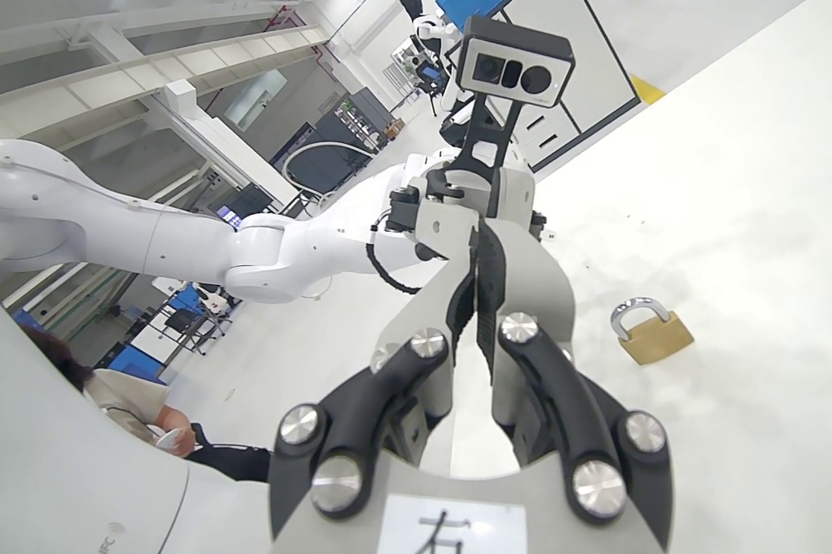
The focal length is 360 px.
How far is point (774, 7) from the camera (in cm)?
167.6
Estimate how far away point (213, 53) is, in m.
4.728
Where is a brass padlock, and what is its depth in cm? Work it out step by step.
Pixel: (657, 338)
Opposite edges: (622, 347), (673, 311)
Span in the image = sqrt((673 - 622)^2 + (347 - 311)^2) = 62 px
Physical span: about 4.4 cm
Depth = focal length * physical span / span in the image = 360 * 4.4 / 62 = 25.5 cm
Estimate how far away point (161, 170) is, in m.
5.261
